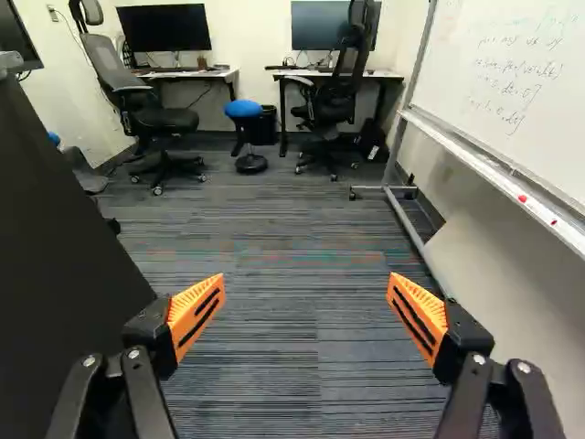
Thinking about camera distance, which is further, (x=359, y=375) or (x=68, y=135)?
(x=68, y=135)

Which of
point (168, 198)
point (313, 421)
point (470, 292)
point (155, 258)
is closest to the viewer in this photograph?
point (313, 421)

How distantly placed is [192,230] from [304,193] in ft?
3.04

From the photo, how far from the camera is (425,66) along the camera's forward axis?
3.943 feet

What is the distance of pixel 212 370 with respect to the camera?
2.848ft

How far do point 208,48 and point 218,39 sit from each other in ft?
0.64

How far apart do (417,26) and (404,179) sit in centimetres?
130.5

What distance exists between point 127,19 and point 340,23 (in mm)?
1963

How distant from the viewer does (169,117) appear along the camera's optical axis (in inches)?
66.04

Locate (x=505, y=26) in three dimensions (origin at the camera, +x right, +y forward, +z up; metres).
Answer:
(0.704, 0.709, 0.696)

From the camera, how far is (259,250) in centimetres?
137.2

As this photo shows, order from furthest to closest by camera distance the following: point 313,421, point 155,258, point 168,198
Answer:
point 168,198, point 155,258, point 313,421

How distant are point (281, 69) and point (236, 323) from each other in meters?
2.40

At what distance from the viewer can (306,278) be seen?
1.21 metres

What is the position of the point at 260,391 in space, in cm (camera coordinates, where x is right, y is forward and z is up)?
(-14.9, 81.9, -61.7)

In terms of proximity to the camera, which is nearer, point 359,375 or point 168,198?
point 359,375

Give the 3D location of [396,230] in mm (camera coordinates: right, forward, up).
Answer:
(670, 1521, -15)

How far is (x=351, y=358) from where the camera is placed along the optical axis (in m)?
0.91

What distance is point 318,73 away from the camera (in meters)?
2.08

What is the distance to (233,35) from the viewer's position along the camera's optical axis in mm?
2205

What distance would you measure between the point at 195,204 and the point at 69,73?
1564 millimetres

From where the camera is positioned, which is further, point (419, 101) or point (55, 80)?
point (55, 80)

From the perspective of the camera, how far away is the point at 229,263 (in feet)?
4.22
